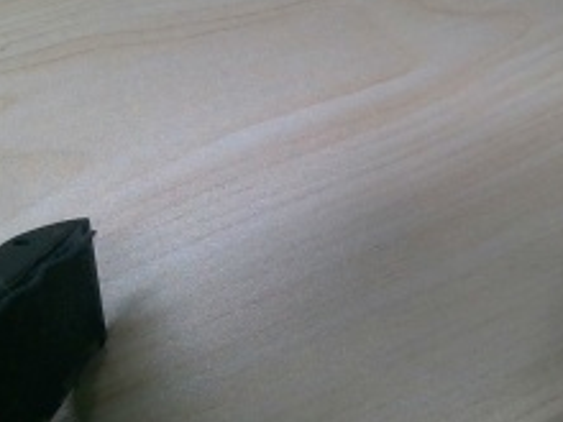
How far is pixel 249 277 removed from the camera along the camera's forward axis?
105mm

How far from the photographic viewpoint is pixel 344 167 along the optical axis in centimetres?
11.4

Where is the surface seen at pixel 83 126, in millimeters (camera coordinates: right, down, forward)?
(-42, -18, 123)

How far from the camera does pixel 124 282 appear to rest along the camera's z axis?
4.18 inches

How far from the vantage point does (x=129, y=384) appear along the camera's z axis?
0.098 metres

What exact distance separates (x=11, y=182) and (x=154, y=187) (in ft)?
0.098

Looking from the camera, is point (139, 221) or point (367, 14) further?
point (367, 14)

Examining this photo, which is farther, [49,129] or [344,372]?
[49,129]

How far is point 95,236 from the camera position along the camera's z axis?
0.361ft

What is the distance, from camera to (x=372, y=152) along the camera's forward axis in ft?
0.379

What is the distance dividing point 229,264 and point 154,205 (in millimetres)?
20

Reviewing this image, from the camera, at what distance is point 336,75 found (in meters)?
0.125

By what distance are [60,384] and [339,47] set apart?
91mm

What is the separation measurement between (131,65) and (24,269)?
2.77 inches

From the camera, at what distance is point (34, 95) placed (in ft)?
0.417

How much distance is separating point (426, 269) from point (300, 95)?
0.155 feet

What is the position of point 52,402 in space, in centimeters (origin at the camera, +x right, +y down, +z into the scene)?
(-3.0, 2.6, 7.5)

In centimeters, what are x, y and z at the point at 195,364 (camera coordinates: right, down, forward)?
(-1.5, 2.7, 9.9)

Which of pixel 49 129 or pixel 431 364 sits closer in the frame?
pixel 431 364

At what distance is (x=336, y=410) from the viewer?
0.307 feet
